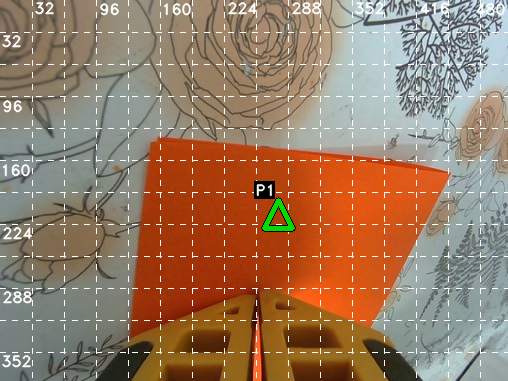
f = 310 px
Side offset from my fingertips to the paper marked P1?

0.5 cm to the right.

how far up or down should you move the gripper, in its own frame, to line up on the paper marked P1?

3.2 cm up.

